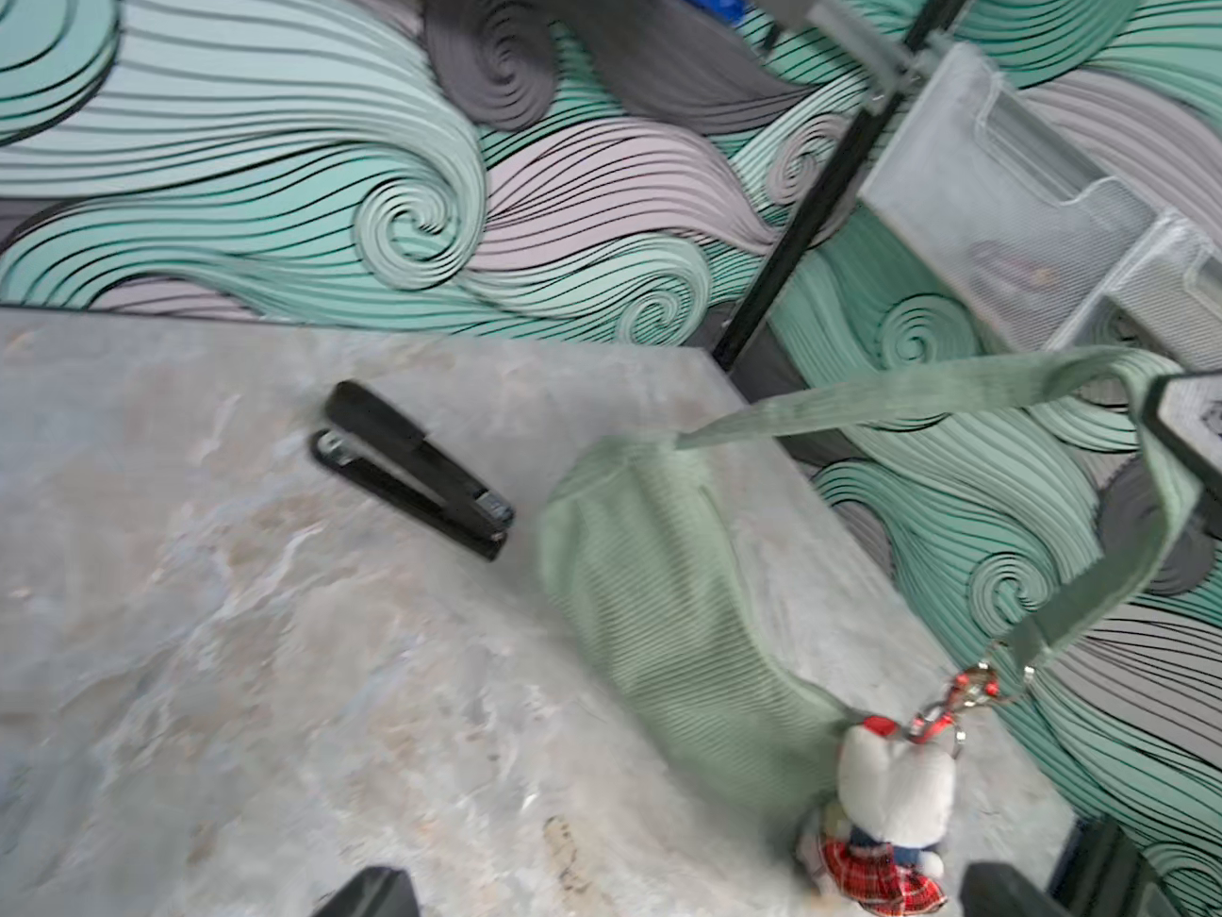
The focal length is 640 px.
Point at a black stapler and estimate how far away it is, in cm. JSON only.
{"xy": [411, 470], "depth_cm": 45.5}
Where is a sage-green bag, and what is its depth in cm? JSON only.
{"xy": [675, 625], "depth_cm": 41.2}
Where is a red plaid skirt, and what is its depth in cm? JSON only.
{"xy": [882, 877], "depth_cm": 38.0}
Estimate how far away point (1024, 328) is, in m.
0.620
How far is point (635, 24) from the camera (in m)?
0.546
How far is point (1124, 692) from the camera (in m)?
0.685
